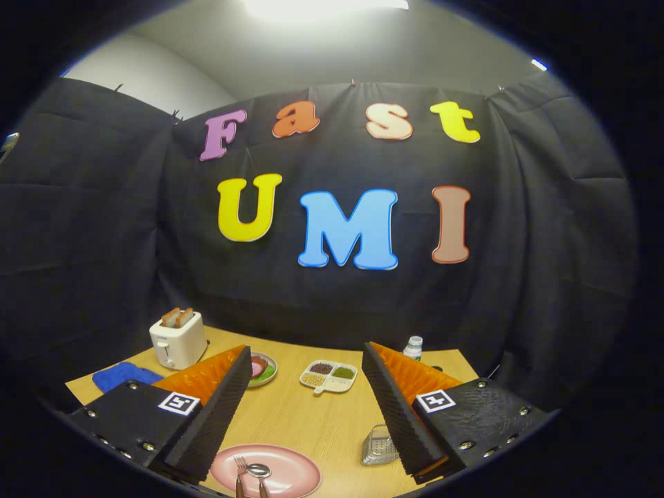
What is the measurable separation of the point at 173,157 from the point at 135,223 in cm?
42.1

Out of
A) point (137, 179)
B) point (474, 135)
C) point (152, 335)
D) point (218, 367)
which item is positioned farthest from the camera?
point (137, 179)

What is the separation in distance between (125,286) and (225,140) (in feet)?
2.926

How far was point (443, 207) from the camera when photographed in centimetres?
68.7

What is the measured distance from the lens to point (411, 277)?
73.7 cm

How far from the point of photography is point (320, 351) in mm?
755

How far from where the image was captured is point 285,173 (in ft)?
2.487

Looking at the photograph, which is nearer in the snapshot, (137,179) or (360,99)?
(360,99)

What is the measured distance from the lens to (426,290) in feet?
2.412

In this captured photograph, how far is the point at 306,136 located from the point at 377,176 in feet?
0.997

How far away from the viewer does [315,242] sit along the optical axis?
0.776 metres

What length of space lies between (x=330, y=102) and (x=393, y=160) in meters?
0.352

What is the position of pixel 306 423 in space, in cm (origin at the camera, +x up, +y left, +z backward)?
(-45.1, 4.3, -36.1)

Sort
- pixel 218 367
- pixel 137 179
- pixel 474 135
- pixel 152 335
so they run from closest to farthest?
pixel 218 367 → pixel 152 335 → pixel 474 135 → pixel 137 179

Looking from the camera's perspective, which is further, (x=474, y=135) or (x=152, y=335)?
(x=474, y=135)

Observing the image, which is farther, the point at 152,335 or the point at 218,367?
the point at 152,335

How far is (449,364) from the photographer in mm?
613

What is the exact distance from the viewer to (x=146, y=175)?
2.498ft

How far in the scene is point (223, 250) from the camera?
2.785 ft

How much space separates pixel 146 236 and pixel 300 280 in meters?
0.820

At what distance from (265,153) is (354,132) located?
1.102 feet

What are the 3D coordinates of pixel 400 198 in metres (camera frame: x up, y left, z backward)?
(0.191, -0.228, -0.705)

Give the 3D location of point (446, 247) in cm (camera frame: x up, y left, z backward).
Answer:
(1.0, -39.2, -70.6)
